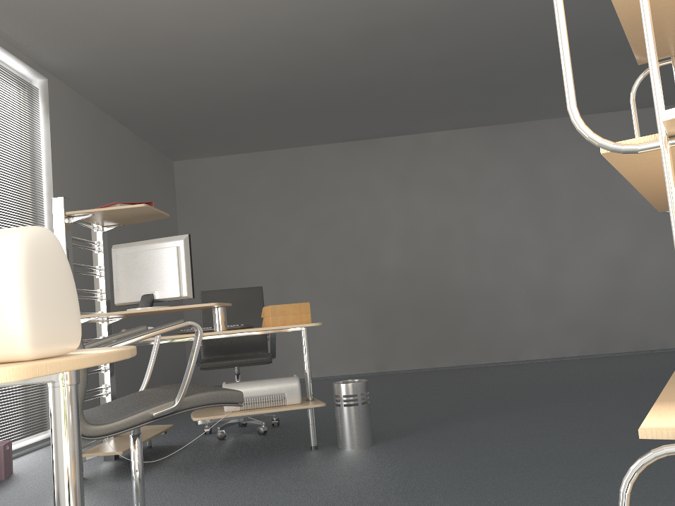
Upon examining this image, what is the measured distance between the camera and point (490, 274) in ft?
25.6

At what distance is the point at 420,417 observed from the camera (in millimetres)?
4415

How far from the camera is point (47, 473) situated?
11.9ft

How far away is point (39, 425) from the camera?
468cm

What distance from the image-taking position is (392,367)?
7780mm

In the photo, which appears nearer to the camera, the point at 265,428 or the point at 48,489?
the point at 48,489

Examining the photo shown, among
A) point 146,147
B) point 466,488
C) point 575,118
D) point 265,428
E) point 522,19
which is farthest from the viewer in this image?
point 146,147

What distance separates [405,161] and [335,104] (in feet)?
5.58

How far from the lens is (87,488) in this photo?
10.4 feet

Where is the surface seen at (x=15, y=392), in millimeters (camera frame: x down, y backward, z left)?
(992, -4426, 2293)

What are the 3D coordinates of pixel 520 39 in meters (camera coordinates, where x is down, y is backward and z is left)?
(-1.84, -5.45, -1.58)

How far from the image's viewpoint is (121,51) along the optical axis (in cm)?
495

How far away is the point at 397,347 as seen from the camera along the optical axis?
7.80 m

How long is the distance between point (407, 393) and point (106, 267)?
302 cm

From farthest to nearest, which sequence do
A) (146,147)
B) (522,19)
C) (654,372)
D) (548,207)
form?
(548,207), (146,147), (654,372), (522,19)

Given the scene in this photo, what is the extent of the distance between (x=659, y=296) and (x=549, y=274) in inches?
51.5

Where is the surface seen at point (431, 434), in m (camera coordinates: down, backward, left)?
(1.10, -3.78, -0.56)

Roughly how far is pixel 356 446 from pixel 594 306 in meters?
5.11

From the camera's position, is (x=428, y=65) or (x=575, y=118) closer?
(x=575, y=118)

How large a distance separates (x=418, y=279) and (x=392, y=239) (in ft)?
1.96

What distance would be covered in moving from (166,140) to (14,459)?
164 inches

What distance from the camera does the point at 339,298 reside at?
26.0 ft

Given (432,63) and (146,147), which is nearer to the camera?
(432,63)
